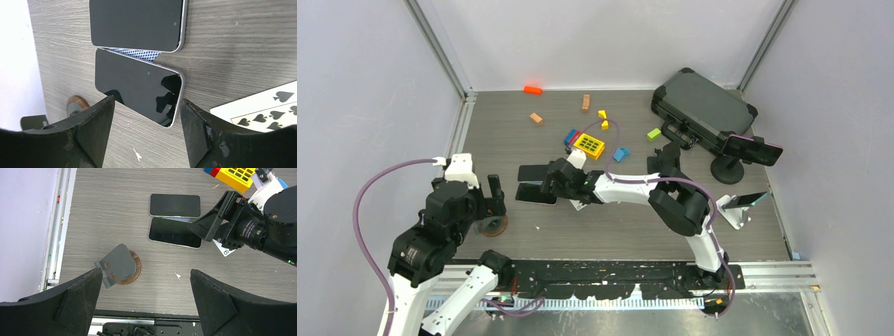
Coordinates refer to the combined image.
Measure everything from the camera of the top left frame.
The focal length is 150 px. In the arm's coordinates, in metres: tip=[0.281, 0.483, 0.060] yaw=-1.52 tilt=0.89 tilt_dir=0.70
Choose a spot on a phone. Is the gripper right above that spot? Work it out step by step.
Phone: pixel (138, 87)
Spot straight below the gripper: (163, 94)
Gap right in the image ≈ -0.037 m
Gap up in the image ≈ 0.003 m
Image right, in the arm's axes = (cos(yaw), sin(yaw)) = (cos(-1.52), sin(-1.52)) = (0.051, -0.999)
Image up, in the arm's axes = (-sin(yaw), cos(yaw)) = (0.999, 0.051)
Move = gap right × image right + gap up × image up = -0.037 × (0.051, -0.999) + 0.003 × (0.999, 0.051) = (0.001, 0.037) m
Goal = tip + move = (0.281, 0.483) + (0.001, 0.037) = (0.282, 0.520) m
Length of the move = √(0.001² + 0.037²) = 0.037 m
Lined up (within 0.02 m)? 0.037 ≥ 0.02, so no
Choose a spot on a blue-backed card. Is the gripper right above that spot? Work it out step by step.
Blue-backed card: pixel (135, 53)
Spot straight below the gripper: (163, 94)
Gap right in the image ≈ -0.046 m
Gap up in the image ≈ 0.046 m
Image right, in the arm's axes = (cos(yaw), sin(yaw)) = (cos(-1.52), sin(-1.52)) = (0.051, -0.999)
Image up, in the arm's axes = (-sin(yaw), cos(yaw)) = (0.999, 0.051)
Move = gap right × image right + gap up × image up = -0.046 × (0.051, -0.999) + 0.046 × (0.999, 0.051) = (0.044, 0.048) m
Goal = tip + move = (0.281, 0.483) + (0.044, 0.048) = (0.325, 0.531) m
Length of the move = √(0.044² + 0.048²) = 0.065 m
Lined up (within 0.02 m)? 0.065 ≥ 0.02, so no
